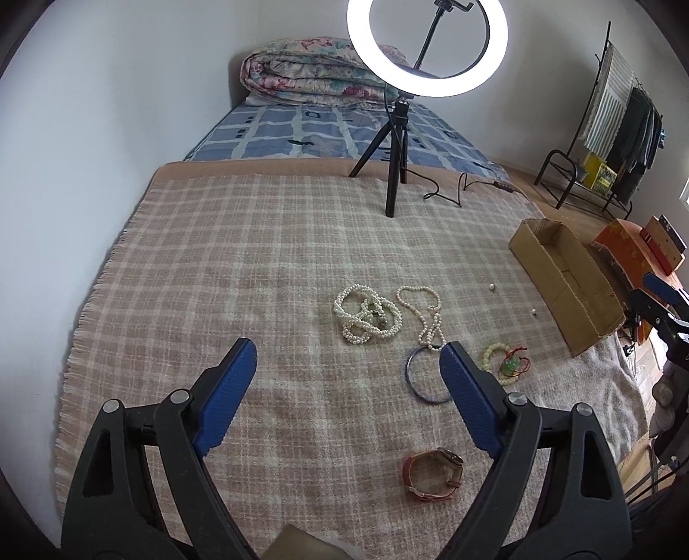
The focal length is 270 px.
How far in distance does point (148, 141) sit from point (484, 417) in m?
0.643

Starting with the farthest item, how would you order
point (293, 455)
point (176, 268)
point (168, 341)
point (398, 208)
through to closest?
1. point (398, 208)
2. point (176, 268)
3. point (168, 341)
4. point (293, 455)

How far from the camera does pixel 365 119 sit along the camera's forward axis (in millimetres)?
900

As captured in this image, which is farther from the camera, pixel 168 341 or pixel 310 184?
pixel 310 184

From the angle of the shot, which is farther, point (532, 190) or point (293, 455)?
point (532, 190)

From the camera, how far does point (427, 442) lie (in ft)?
0.718

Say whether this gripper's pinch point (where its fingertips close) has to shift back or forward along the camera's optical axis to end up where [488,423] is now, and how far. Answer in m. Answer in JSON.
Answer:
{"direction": "back", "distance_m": 0.070}

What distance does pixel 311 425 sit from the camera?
0.720 ft

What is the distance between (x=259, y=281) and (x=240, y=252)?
0.194ft

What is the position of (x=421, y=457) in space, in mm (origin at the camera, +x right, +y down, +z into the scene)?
(75, 182, 206)

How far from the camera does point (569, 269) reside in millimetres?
424

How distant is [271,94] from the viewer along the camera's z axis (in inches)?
35.42

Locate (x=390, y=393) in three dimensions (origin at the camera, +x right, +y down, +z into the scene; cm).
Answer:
(4.6, 12.5, 25.1)

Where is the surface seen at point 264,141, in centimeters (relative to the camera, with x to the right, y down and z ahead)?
(-22.5, -35.9, 65.0)

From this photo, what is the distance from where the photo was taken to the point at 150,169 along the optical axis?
424 mm

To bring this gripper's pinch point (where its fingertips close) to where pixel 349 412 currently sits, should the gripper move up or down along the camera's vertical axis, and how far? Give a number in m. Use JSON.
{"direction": "down", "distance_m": 0.103}

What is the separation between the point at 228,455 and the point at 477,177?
78.5 centimetres

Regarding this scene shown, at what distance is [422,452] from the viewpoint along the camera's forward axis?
203mm

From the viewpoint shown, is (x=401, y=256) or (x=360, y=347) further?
(x=401, y=256)

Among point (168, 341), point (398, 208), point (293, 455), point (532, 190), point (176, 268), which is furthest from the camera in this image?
point (532, 190)

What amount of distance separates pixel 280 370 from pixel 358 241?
22.3cm

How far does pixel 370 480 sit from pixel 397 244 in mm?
323

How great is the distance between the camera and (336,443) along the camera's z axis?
0.693 ft

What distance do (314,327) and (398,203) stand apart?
0.998 ft

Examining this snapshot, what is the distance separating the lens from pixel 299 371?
10.05 inches

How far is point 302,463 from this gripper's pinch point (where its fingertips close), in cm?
15.9

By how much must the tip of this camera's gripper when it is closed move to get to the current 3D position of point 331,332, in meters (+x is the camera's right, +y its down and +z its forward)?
(-0.016, 0.033, 0.160)
